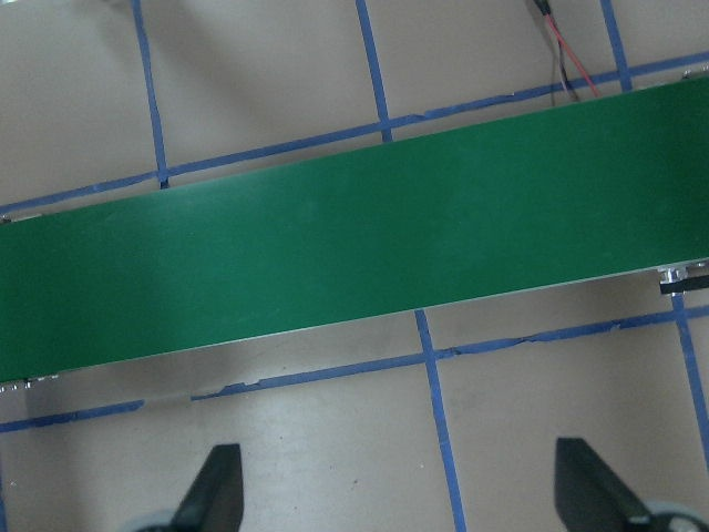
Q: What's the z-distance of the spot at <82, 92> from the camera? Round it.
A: The range from the camera to the spot at <82, 92> is 57 cm.
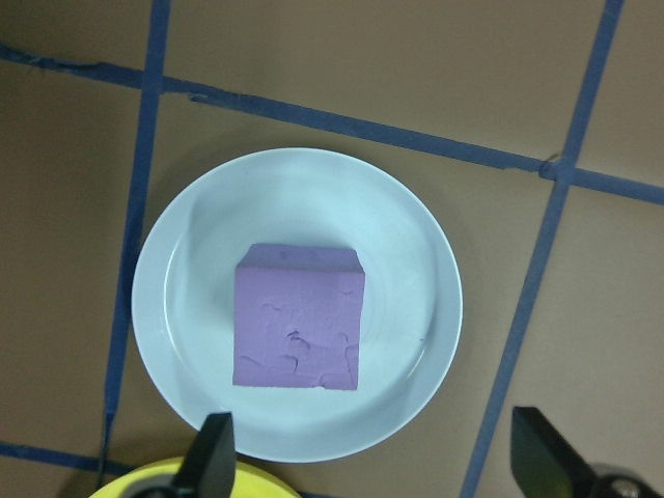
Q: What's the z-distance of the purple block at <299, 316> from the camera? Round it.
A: The range from the camera to the purple block at <299, 316> is 22 cm.
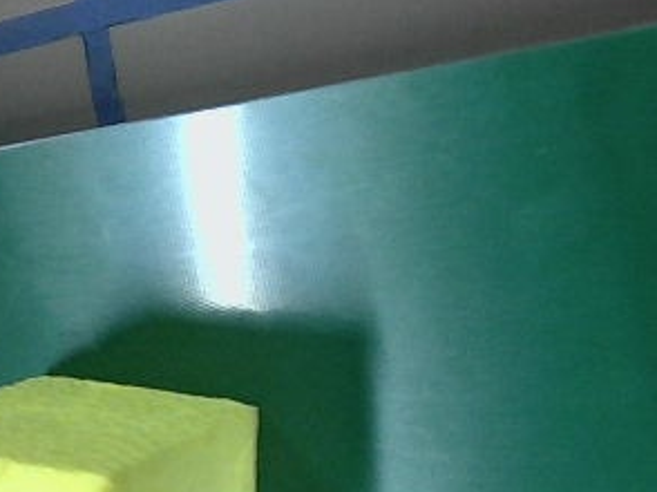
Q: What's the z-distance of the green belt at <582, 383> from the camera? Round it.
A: The range from the camera to the green belt at <582, 383> is 21 cm.
